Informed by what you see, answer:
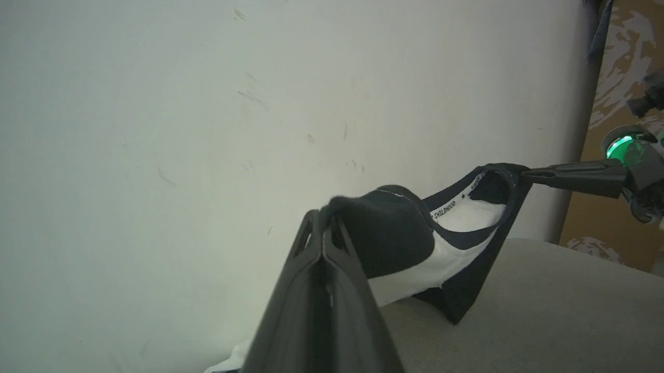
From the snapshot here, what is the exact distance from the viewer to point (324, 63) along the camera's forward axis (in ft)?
1.241

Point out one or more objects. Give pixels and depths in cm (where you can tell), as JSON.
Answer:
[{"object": "brown patterned panel", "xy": [617, 77]}, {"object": "garment", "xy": [415, 249]}, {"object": "scuffed white wall", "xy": [208, 129], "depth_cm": 32.4}]

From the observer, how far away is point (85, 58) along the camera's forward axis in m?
0.254

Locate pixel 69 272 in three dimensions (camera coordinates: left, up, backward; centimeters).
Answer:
(30.1, -10.9, -28.6)

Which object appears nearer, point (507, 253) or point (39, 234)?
point (39, 234)

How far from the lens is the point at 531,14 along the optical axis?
0.609m

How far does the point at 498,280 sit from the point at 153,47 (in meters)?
0.584

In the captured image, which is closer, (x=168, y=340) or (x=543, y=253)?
(x=168, y=340)

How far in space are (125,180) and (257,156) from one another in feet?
0.505

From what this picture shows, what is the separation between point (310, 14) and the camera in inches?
13.89

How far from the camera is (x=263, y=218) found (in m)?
0.386

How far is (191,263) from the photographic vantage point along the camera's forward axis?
0.350m

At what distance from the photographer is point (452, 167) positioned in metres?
0.578

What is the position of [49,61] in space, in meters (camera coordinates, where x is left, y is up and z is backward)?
(0.277, 0.118, -0.240)

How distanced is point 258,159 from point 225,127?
0.198ft

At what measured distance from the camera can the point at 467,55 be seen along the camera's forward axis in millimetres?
523

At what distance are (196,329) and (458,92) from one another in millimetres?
640

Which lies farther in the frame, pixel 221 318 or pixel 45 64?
pixel 221 318
